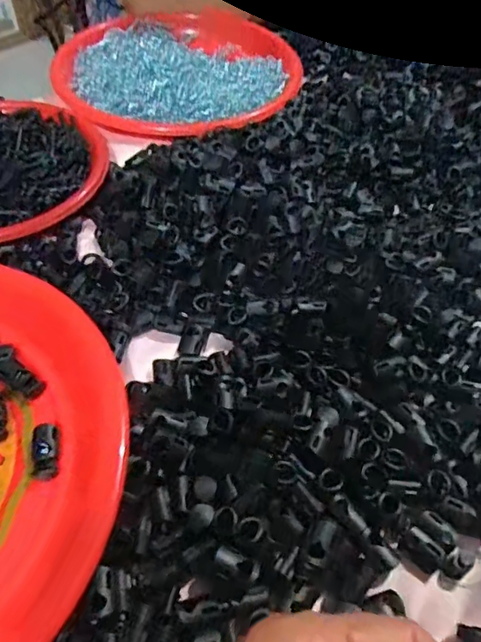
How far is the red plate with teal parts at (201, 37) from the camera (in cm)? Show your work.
Edges: (52, 87), (303, 67)
True size ≈ 24.2 cm
Size in pixels = √((303 - 52)² + (87 - 67)²) = 252 px
Focal length ≈ 510 px
Distance = focal length × true size / size in pixels = 510 × 24.2 / 252 = 49.0 cm
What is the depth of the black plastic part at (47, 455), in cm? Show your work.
Edges: (45, 423), (45, 480)
True size ≈ 2.9 cm
Size in pixels = 480 - 423 = 57 px
Distance = focal length × true size / size in pixels = 510 × 2.9 / 57 = 25.9 cm
